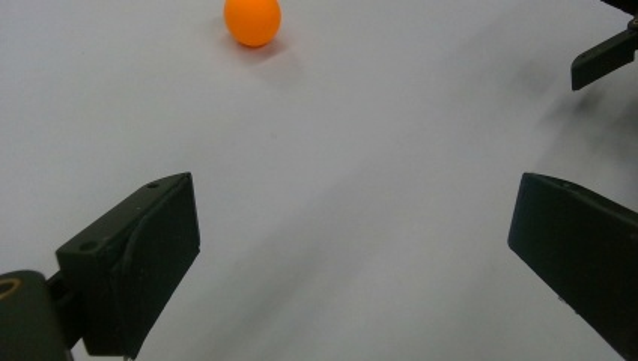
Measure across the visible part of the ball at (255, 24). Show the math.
Real span ≈ 3.7 cm
Edges: (226, 24), (280, 24)
Span in the image = 280 − 226 = 54 px
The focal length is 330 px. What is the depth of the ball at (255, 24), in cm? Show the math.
Distance = focal length × real span ÷ span in the image = 330 × 3.7 ÷ 54 = 22.6 cm
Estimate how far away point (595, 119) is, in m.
0.257
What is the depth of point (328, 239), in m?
0.174
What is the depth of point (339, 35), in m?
0.268
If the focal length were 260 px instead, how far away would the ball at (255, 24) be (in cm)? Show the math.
Distance = focal length × real span ÷ span in the image = 260 × 3.7 ÷ 54 = 17.8 cm
